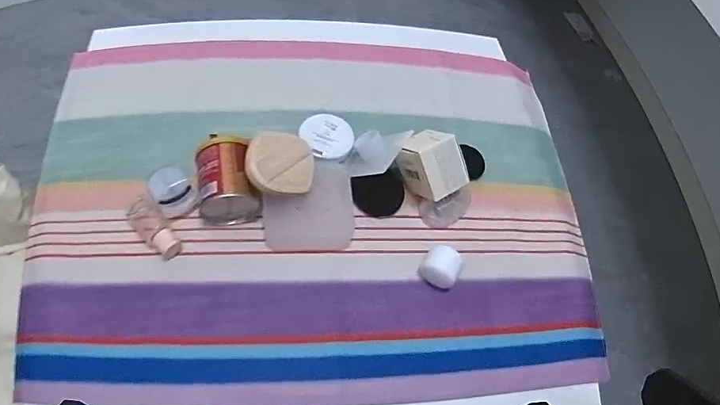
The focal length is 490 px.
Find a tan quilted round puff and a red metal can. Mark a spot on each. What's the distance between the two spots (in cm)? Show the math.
Tan quilted round puff: at (280, 162), depth ≈ 43.7 cm
Red metal can: at (226, 180), depth ≈ 42.6 cm
Difference in the image plane ≈ 5.1 cm
Depth difference = 43.7 - 42.6 = 1.1 cm
Straight-line distance = √(difference in the image plane² + depth difference²) = √(5.1² + 1.1²) = 5.2 cm
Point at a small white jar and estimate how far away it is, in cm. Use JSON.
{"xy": [440, 267], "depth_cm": 44.4}
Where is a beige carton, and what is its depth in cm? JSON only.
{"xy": [432, 164], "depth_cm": 43.9}
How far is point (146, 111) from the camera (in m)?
0.508
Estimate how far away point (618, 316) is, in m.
0.974
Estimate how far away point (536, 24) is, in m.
1.363
